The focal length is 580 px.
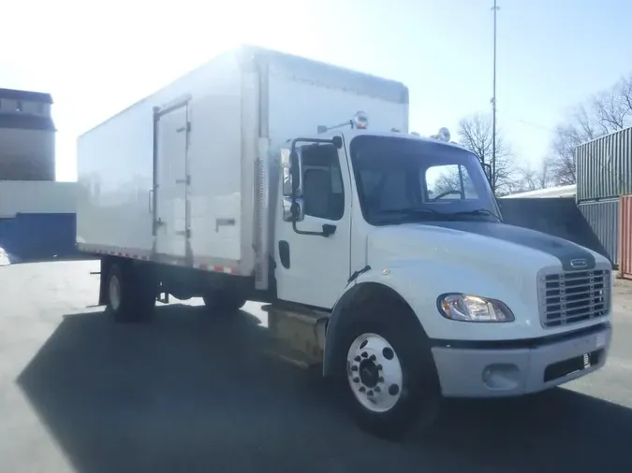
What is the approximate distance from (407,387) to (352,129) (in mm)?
2380

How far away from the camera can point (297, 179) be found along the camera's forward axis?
5.14 metres

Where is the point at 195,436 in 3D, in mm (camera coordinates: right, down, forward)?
(-973, 1610, 4645)

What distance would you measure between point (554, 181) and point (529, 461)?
63220 millimetres

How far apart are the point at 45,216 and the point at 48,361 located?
31.5 meters

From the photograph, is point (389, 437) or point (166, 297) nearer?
point (389, 437)

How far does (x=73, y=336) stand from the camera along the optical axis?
900cm

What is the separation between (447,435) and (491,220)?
202 cm

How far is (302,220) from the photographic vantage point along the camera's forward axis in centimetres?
523

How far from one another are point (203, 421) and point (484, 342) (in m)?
2.52

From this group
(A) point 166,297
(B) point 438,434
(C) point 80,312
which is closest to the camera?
(B) point 438,434

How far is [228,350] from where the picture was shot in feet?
25.6

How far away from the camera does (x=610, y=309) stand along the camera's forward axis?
16.0 ft

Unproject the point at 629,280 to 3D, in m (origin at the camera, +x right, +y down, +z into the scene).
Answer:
(8.87, 1.26, 16.31)

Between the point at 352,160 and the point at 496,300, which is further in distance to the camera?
the point at 352,160

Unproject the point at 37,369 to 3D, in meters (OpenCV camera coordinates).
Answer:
(-3.30, 1.58, 6.84)

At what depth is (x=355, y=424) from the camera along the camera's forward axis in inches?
190

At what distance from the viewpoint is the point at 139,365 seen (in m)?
6.95

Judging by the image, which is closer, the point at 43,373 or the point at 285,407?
the point at 285,407

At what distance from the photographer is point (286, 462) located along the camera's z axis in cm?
411

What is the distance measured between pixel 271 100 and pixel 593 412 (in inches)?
165

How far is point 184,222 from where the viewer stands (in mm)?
7270

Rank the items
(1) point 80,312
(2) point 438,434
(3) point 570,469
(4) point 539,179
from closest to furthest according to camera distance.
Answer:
(3) point 570,469, (2) point 438,434, (1) point 80,312, (4) point 539,179
